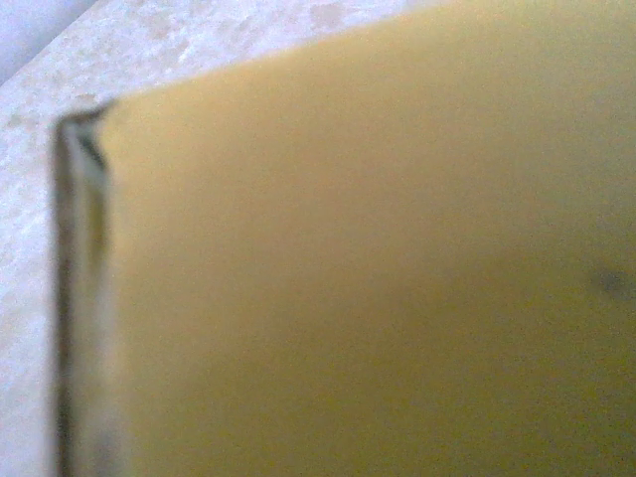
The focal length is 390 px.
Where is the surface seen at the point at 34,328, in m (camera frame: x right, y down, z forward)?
(-0.119, 0.037, 0.166)

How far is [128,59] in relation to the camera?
0.28 m

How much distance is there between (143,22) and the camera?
0.31 m

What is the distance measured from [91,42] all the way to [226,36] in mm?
114

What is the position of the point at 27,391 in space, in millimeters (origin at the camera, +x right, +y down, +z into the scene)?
(-111, 58, 151)

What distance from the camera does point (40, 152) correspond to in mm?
234

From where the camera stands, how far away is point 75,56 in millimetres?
296

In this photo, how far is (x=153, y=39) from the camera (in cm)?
29.4

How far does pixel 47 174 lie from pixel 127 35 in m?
0.15

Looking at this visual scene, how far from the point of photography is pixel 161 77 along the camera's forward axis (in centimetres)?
26.2

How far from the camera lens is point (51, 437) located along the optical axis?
140 mm

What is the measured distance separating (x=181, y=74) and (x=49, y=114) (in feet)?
0.30

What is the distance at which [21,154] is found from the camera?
236mm

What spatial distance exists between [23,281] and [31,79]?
186mm

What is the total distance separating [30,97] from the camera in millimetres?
271

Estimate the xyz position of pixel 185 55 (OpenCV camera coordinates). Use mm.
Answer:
(-89, -132, 274)

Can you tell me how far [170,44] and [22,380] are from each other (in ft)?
0.79
